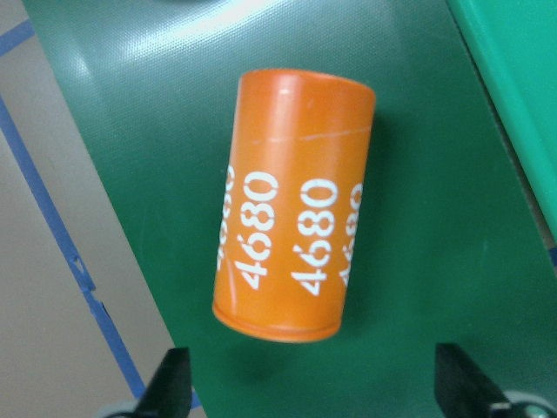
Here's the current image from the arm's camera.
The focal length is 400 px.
What is the longest dimension of the orange cylinder @ column 302, row 122 in millimetres? Just the number.
Answer:
77
How wide is the orange cylinder @ column 302, row 122, for grasping purposes in millimetres? Just the number.
Answer:
42
camera to the orange cylinder @ column 302, row 122 distance pls
Answer in millimetres. Just the number.
Answer:
114
